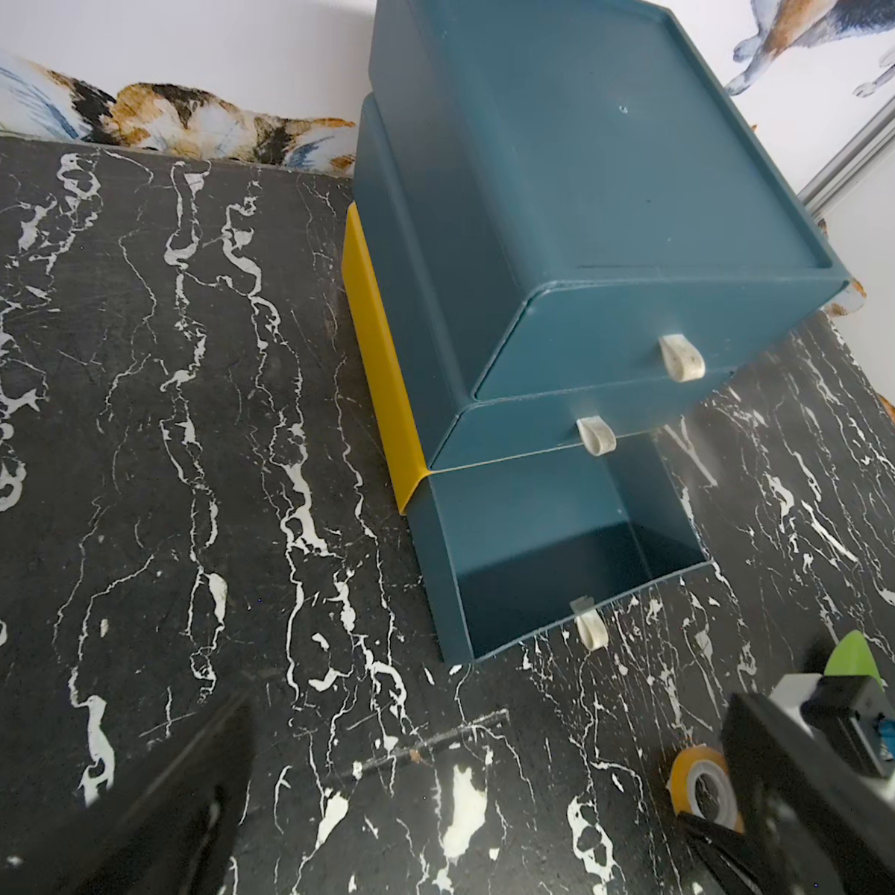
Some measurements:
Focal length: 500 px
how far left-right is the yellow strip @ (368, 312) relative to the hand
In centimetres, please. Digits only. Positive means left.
+8.7
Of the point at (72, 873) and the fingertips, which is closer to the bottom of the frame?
the point at (72, 873)
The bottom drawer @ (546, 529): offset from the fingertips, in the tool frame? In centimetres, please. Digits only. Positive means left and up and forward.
-3.9, -14.2, +24.7
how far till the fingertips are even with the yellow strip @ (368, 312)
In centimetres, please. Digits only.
28.2
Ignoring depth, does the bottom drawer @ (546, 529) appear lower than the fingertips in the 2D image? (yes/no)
no
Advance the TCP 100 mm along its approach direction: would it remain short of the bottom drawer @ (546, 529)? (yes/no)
yes
